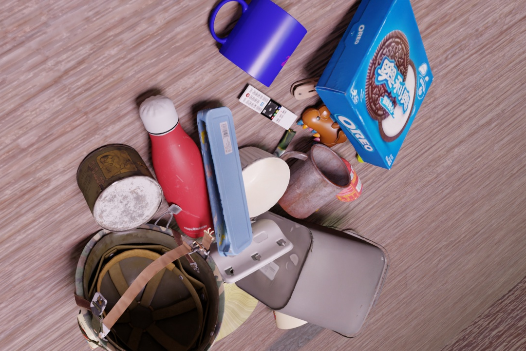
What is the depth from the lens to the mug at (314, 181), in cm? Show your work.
Edges: (314, 144), (314, 212)
Physical size across the view ≈ 11.6 cm
Size in the image = 212 − 144 = 68 px
Focal length ≈ 450 px
Depth = focal length × physical size ÷ size in the image = 450 × 11.6 ÷ 68 = 76.8 cm
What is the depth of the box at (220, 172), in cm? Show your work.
Edges: (212, 108), (237, 254)
Physical size across the view ≈ 20.7 cm
Size in the image = √((237 − 212)² + (254 − 108)²) = 148 px
Depth = focal length × physical size ÷ size in the image = 450 × 20.7 ÷ 148 = 62.9 cm
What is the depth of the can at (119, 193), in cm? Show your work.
Edges: (99, 147), (139, 226)
Physical size across the view ≈ 11.5 cm
Size in the image = √((139 − 99)² + (226 − 147)²) = 89 px
Depth = focal length × physical size ÷ size in the image = 450 × 11.5 ÷ 89 = 58.1 cm
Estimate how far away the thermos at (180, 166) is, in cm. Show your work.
Edges: (158, 95), (197, 238)
Physical size across the view ≈ 20.6 cm
Size in the image = √((197 − 158)² + (238 − 95)²) = 148 px
Depth = focal length × physical size ÷ size in the image = 450 × 20.6 ÷ 148 = 62.6 cm
